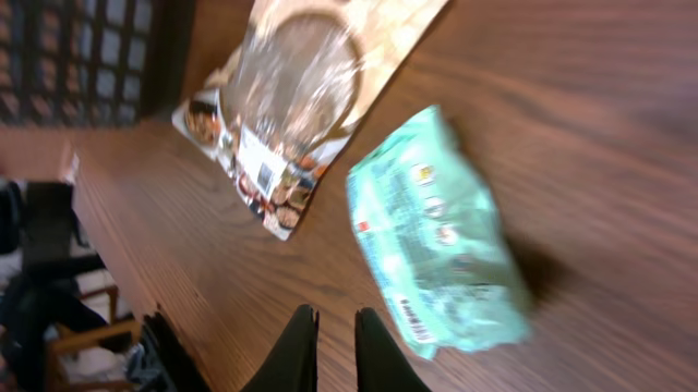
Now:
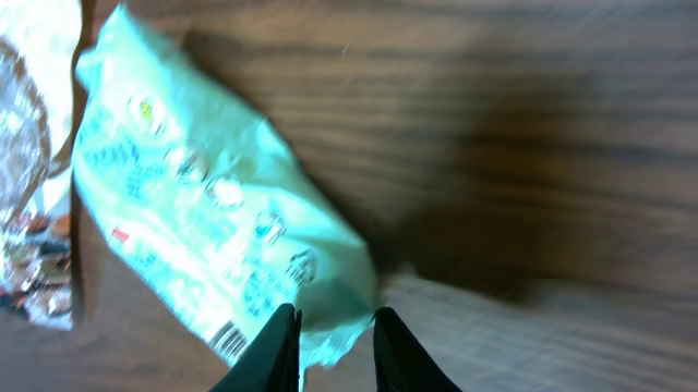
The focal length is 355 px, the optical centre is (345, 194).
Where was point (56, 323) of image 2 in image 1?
[278, 232]
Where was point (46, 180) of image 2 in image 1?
[331, 140]
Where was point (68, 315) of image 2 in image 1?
[289, 231]
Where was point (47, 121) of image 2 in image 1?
[355, 103]
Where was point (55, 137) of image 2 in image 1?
[352, 115]
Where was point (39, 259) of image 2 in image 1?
[296, 188]
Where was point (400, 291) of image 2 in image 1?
[591, 320]
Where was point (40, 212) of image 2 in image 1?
[315, 159]
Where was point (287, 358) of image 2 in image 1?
on the gripper
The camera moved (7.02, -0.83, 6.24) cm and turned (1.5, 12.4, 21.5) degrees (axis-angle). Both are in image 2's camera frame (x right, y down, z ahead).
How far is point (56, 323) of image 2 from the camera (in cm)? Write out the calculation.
Same point in image 1: (278, 232)
Lens distortion: small
With the camera's turn undone = (278, 232) rotated by (-1.5, -12.4, -21.5) degrees = (217, 282)
Disparity in x = 217 − 56 = 161 px
Pixels from centre = 217 − 345 = -128 px
Depth = (focal length × move right − pixels from centre × move ahead) / disparity = (355 × 7.02 − (-128) × 6.24) / 161 = (2492.1 − (-798.72)) / 161 = 3290.82 / 161 = 20.4 cm
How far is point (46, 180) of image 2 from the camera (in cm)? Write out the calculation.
Same point in image 1: (331, 140)
Lens distortion: small
With the camera's turn undone = (331, 140) rotated by (-1.5, -12.4, -21.5) degrees = (236, 171)
Disparity in x = 236 − 46 = 190 px
Pixels from centre = 236 − 345 = -109 px
Depth = (focal length × move right − pixels from centre × move ahead) / disparity = (355 × 7.02 − (-109) × 6.24) / 190 = (2492.1 − (-680.16)) / 190 = 3172.26 / 190 = 16.7 cm
